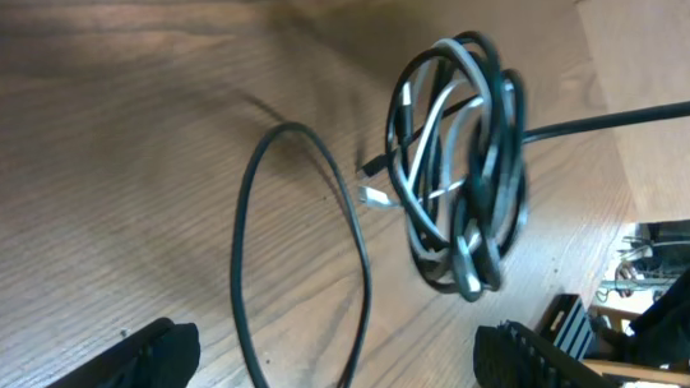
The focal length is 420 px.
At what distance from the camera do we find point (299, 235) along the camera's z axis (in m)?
0.275

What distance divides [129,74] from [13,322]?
12.9cm

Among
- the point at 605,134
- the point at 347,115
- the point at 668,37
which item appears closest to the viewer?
the point at 347,115

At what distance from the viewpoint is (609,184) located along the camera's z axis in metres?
0.687

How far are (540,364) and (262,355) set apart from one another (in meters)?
0.201

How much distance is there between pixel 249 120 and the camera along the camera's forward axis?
26.0 centimetres

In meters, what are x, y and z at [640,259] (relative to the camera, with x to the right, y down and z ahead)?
(1.585, 0.353, 2.216)

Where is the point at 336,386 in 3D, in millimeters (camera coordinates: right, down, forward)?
(-6, 130, 279)

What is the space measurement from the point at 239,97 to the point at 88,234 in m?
0.116

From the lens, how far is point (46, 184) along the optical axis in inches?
7.36

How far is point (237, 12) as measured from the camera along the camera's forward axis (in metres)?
0.265

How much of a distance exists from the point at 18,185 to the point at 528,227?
475 millimetres

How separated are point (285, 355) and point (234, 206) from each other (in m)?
0.099

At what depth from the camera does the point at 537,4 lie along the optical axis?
1.931 feet

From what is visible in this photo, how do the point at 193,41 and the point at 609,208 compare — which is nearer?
the point at 193,41

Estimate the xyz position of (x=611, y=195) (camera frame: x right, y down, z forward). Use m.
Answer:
(0.442, 0.003, 0.689)

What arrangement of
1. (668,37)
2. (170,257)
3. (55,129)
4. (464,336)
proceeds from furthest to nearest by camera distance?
(668,37)
(464,336)
(170,257)
(55,129)

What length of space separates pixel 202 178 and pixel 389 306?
0.569 ft

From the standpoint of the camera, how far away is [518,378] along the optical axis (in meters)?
0.085

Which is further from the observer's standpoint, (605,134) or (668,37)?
(605,134)

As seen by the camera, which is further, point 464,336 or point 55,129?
point 464,336

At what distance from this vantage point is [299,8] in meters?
0.299

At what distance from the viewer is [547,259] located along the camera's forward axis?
50.8 cm
